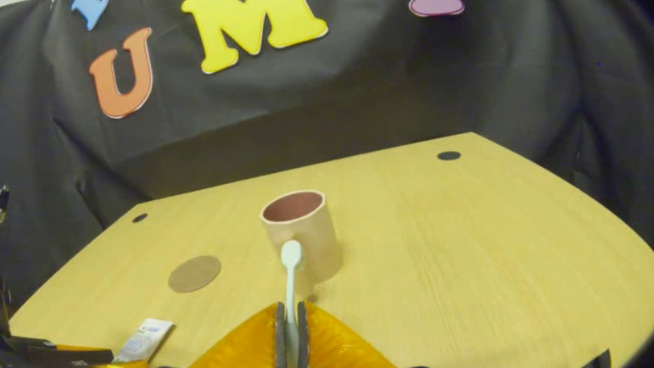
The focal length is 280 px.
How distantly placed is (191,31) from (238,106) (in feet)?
1.025

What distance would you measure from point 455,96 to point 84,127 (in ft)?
3.874

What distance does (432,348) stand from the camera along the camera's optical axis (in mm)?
174

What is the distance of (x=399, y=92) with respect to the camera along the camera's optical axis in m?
0.611

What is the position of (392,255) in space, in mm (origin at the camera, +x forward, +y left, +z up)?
(307, -79, -95)

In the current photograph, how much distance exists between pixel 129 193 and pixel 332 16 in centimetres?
86.3

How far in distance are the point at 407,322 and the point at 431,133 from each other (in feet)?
1.850

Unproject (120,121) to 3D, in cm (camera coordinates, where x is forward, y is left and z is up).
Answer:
(65.6, 64.4, 23.2)

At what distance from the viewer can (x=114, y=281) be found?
355mm

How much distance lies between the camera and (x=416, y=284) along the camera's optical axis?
0.831 ft

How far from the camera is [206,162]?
0.715 meters

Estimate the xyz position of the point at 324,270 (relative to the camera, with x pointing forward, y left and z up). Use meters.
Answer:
(0.288, 0.001, -0.107)

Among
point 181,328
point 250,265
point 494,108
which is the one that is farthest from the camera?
point 494,108

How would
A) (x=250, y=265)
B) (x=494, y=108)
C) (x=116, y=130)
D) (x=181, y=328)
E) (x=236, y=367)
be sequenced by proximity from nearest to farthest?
(x=236, y=367), (x=181, y=328), (x=250, y=265), (x=494, y=108), (x=116, y=130)

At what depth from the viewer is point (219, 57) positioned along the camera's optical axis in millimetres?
612

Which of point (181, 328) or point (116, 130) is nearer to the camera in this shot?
point (181, 328)

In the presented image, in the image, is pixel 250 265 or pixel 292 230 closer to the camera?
pixel 292 230

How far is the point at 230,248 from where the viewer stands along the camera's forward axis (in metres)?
0.402

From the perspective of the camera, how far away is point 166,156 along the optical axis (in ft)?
2.292

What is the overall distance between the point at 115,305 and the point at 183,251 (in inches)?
6.84

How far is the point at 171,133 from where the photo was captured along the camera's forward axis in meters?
0.674

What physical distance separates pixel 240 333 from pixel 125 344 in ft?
0.792
